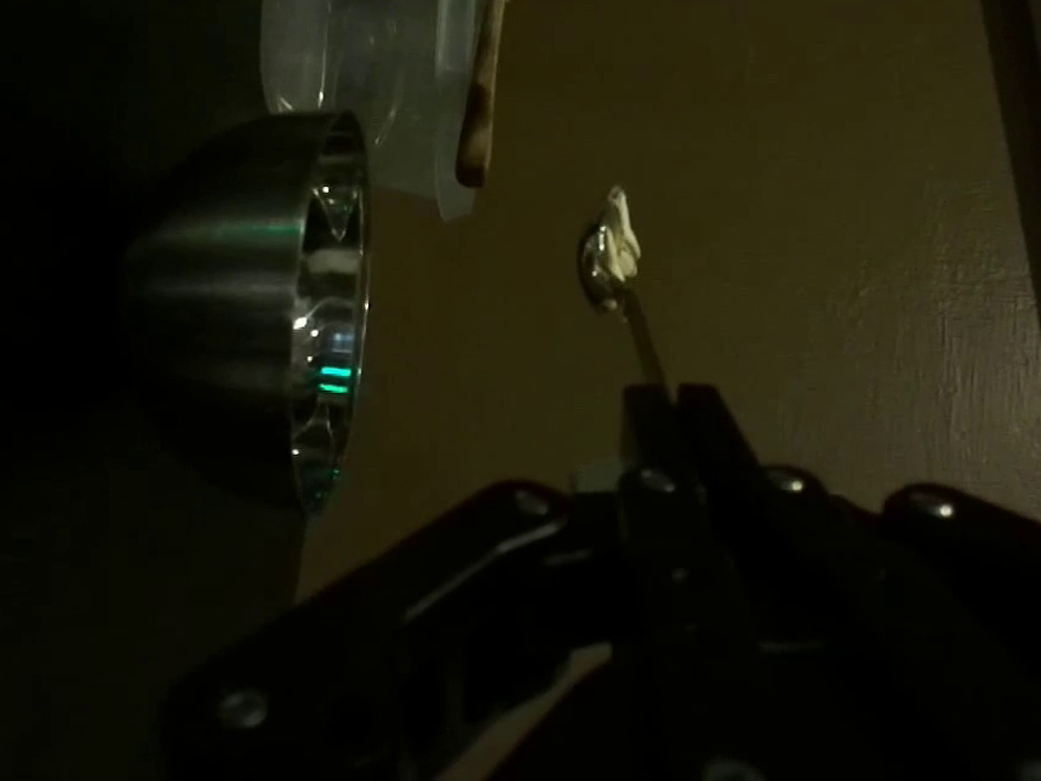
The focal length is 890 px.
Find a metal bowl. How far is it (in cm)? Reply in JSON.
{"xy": [246, 257], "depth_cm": 22.3}
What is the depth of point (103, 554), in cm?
26.7
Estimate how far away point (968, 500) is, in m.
0.12
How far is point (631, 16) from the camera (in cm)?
71.7
